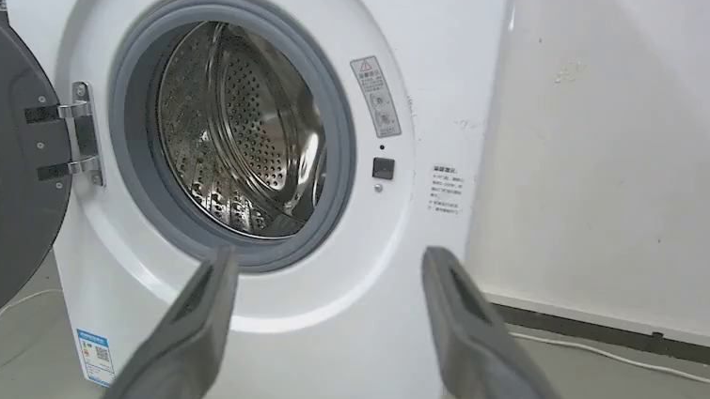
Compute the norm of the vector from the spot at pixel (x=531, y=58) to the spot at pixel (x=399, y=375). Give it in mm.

642 mm or so.

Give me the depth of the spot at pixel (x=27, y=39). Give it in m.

Depth: 0.565 m.

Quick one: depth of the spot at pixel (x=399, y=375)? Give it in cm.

Approximately 54.2 cm.

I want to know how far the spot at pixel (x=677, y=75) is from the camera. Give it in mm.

828 mm from the camera.

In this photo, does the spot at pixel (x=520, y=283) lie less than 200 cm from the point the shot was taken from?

yep

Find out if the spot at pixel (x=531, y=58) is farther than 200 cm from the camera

nope

